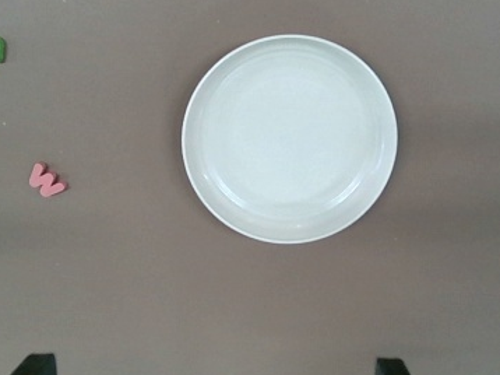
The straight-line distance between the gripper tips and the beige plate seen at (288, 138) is 14.5 in.
